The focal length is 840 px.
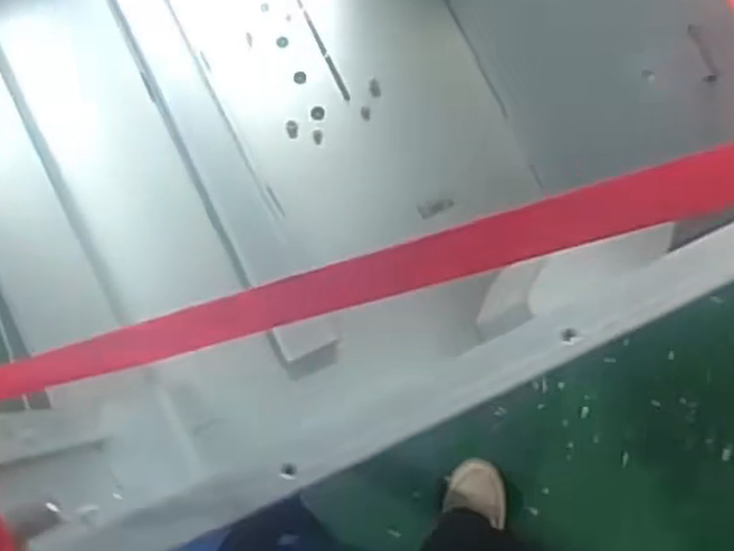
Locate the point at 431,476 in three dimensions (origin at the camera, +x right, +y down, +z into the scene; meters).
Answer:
(0.095, 0.300, 1.248)

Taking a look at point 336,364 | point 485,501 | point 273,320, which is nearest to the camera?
point 273,320

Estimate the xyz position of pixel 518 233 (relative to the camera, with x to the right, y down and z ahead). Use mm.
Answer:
(34, -9, 195)

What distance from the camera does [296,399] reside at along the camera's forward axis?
559 millimetres

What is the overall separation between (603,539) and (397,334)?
909 millimetres

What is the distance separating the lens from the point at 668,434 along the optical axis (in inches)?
51.50

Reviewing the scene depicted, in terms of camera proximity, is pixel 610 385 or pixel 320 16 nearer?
pixel 320 16

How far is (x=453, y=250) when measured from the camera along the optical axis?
195 mm

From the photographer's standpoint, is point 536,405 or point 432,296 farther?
point 536,405

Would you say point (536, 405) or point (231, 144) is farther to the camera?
point (536, 405)

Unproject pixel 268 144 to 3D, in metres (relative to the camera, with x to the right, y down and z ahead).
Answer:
(-0.068, -0.088, 0.578)

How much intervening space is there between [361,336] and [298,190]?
109 millimetres

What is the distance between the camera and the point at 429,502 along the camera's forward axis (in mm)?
1243

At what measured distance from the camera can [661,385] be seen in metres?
1.30

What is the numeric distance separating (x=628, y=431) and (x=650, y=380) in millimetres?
85

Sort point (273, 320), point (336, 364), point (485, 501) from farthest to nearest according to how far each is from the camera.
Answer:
point (485, 501), point (336, 364), point (273, 320)

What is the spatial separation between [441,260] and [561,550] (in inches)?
45.06

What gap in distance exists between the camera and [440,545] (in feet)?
4.04

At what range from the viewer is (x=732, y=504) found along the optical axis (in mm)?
1282

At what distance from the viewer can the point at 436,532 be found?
1234 mm

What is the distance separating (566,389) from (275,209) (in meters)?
0.83

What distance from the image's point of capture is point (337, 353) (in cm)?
56.3

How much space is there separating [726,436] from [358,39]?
95.8 centimetres
